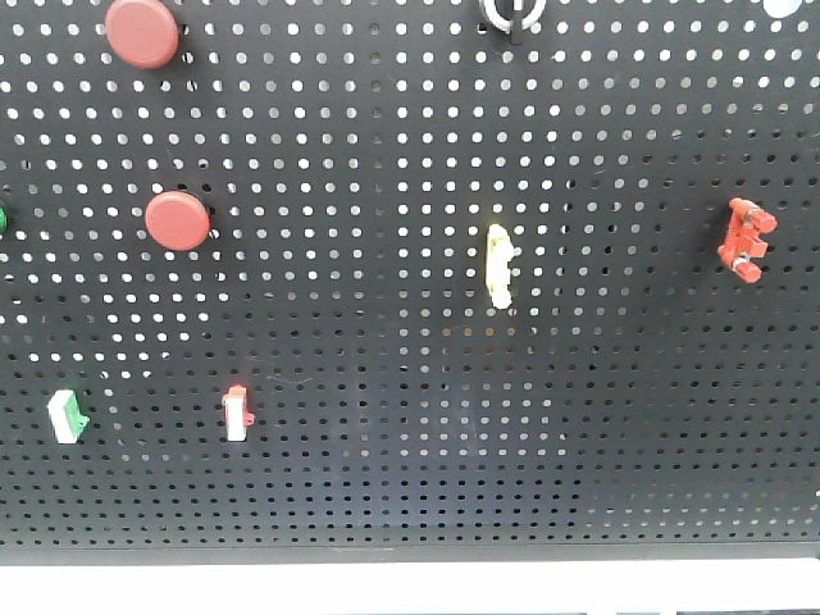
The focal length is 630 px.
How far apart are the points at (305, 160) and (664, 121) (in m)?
0.229
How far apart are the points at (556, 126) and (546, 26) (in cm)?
5.9
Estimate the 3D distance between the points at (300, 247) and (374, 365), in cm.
10.8
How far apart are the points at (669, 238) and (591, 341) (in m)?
0.091
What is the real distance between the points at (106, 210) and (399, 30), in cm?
22.2
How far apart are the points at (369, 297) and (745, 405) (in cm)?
30.4
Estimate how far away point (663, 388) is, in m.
0.489
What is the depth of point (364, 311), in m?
0.454
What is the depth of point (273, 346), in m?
0.462
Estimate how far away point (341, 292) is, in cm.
44.7
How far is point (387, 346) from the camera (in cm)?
46.9
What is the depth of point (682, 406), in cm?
49.4
